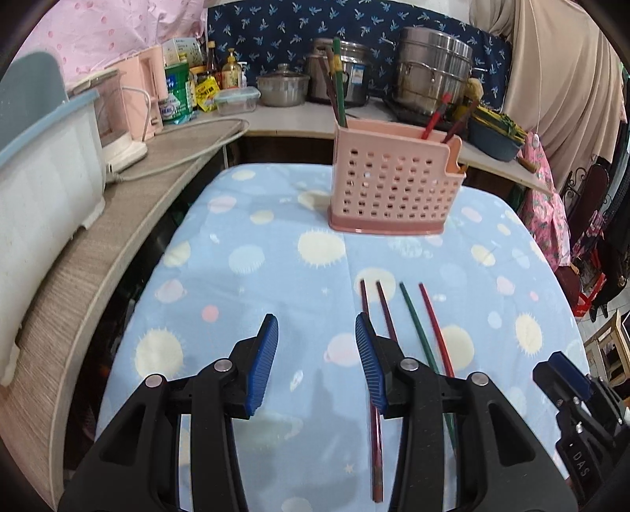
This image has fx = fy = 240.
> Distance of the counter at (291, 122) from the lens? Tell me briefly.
23.0 in, roughly.
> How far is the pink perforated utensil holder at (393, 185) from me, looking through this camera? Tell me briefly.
Maybe 11.2 in.
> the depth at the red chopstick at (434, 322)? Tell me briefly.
Maybe 9.5 in.
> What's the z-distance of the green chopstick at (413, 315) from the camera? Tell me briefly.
I'd say 9.7 in.
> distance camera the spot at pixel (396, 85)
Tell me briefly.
The camera is 26.4 in from the spot at pixel (396, 85).
